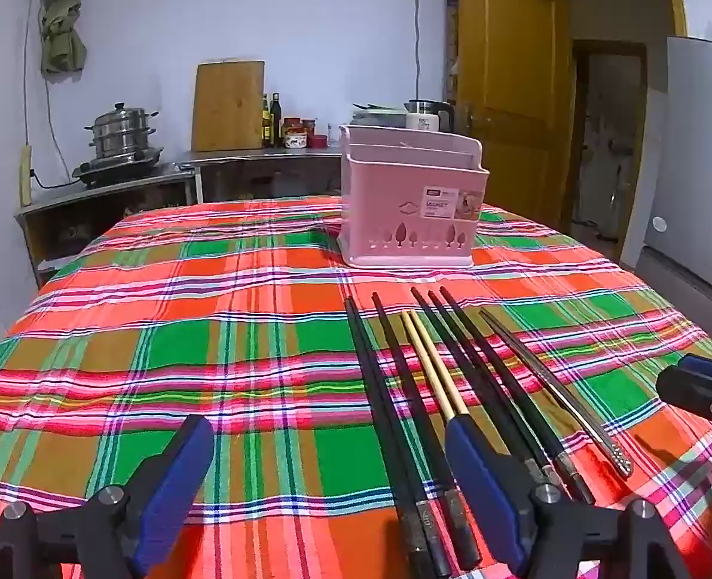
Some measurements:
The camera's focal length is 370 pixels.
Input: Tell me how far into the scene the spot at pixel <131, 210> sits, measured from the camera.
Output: Maybe 1205 millimetres.
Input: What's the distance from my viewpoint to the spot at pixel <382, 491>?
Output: It's about 151 millimetres away.
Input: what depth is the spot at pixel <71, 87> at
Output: Around 1143 millimetres.
